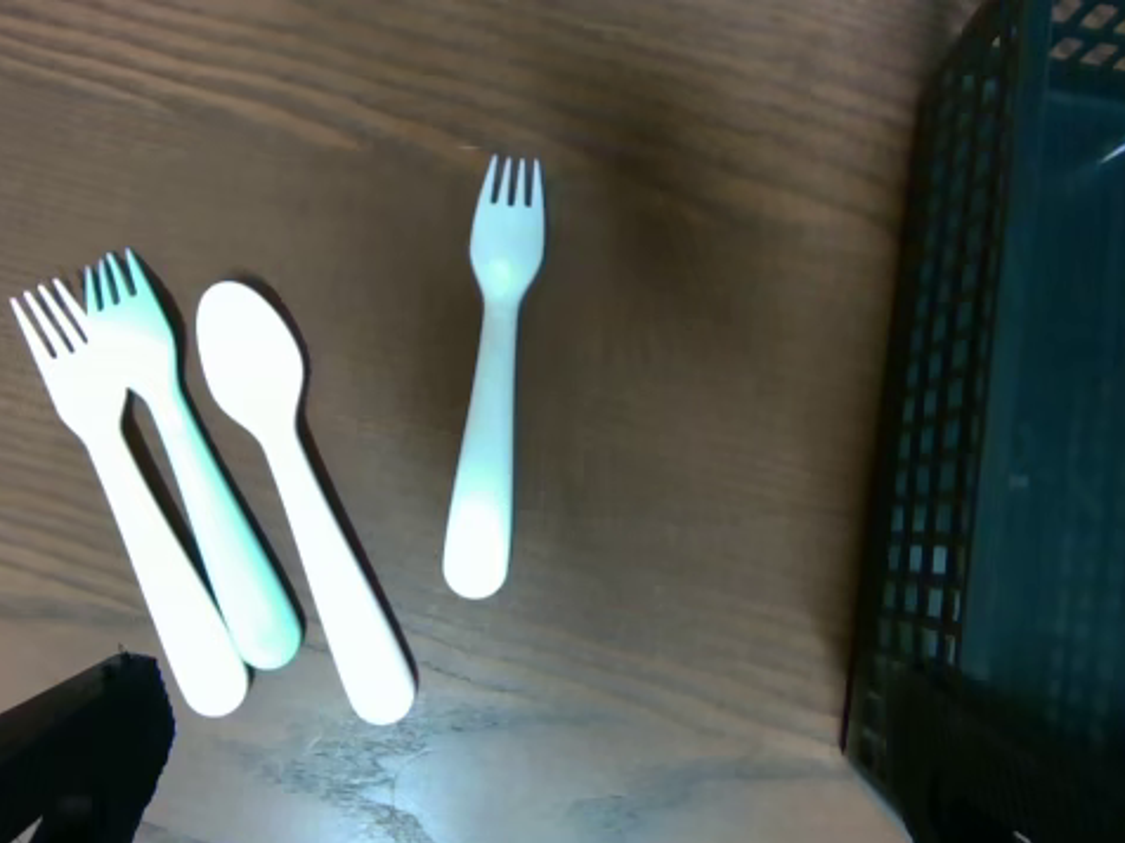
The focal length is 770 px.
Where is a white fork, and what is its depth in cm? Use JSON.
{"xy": [86, 390], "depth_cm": 26.6}
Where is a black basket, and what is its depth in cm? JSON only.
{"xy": [1062, 589], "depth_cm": 26.7}
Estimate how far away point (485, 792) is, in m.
0.258
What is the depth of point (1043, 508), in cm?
27.0
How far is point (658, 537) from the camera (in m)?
0.270
